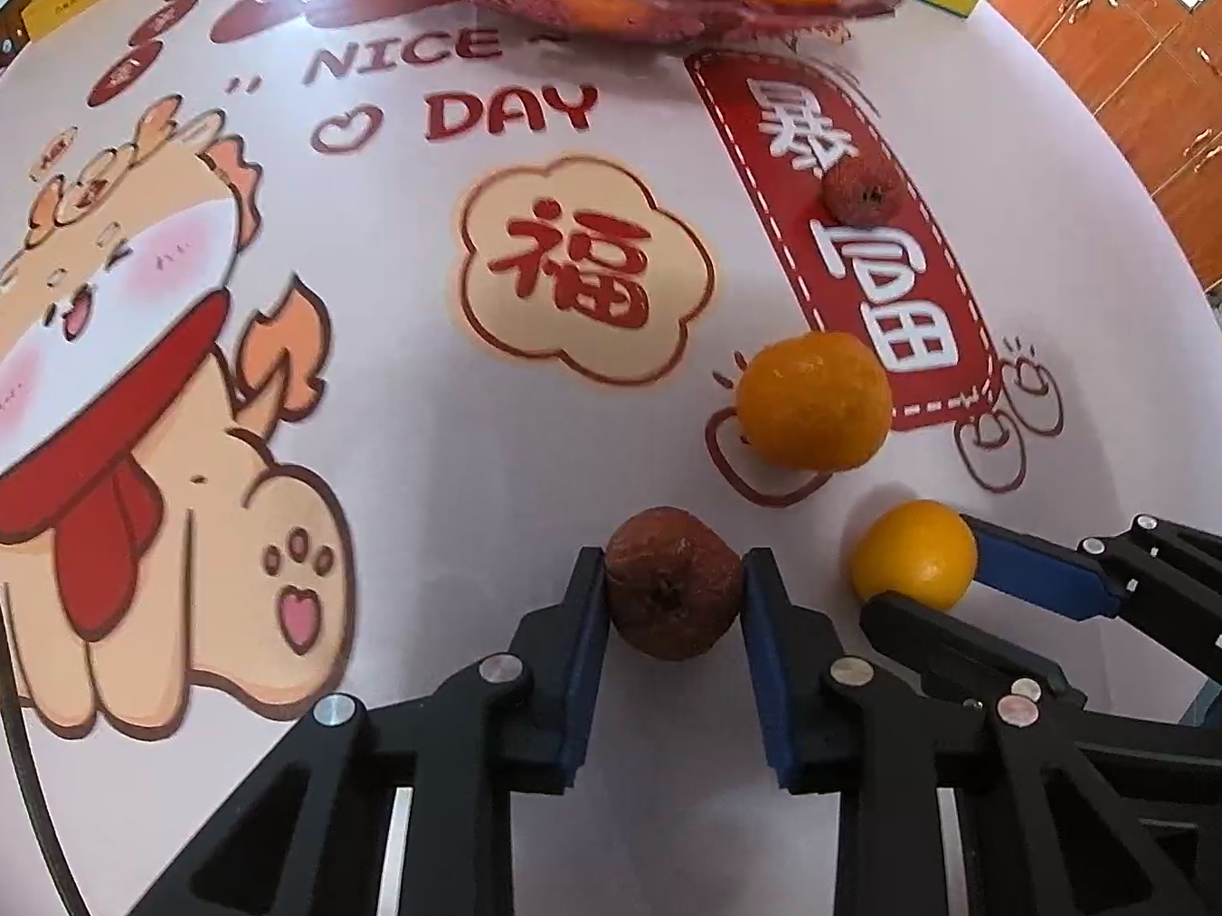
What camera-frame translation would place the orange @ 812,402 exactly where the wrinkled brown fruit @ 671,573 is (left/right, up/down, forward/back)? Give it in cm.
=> Left by 3.4 centimeters / down by 3.4 centimeters / back by 2.2 centimeters.
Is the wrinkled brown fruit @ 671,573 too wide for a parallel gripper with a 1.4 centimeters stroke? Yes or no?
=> Yes.
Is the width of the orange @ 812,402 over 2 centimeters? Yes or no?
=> Yes.
